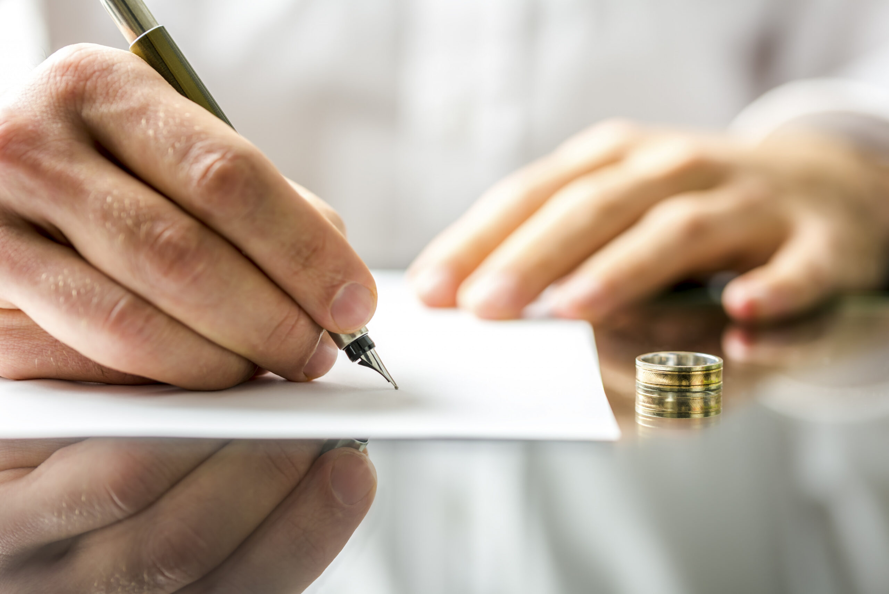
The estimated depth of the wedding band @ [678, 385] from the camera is 0.228 metres.
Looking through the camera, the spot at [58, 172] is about 0.220 metres away.
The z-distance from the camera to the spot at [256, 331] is 0.227 metres.
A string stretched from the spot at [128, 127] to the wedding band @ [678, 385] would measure 0.146 metres.
